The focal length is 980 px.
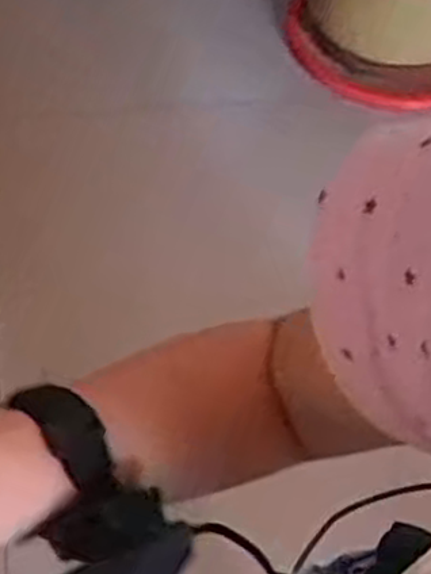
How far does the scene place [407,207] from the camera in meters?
0.28

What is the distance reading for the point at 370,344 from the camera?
307mm

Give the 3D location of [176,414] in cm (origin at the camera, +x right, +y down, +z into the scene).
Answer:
(-1.8, 5.8, 44.1)

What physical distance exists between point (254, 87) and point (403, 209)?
51.32 inches

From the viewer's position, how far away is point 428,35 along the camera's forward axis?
1321mm

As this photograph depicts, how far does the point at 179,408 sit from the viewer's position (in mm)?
441

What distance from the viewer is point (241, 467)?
1.486 ft

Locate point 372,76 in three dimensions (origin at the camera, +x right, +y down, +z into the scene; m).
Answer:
(0.211, -0.286, 1.386)

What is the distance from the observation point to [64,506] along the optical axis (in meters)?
0.36

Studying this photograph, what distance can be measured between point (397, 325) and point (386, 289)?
1.2 centimetres

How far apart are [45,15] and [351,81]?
457mm

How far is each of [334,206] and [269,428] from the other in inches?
6.82

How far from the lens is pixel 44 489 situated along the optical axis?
352mm

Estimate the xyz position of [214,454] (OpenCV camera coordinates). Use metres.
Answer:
(0.000, 0.077, 0.448)

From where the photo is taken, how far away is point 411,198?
285 millimetres

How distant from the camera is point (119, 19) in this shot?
1459mm
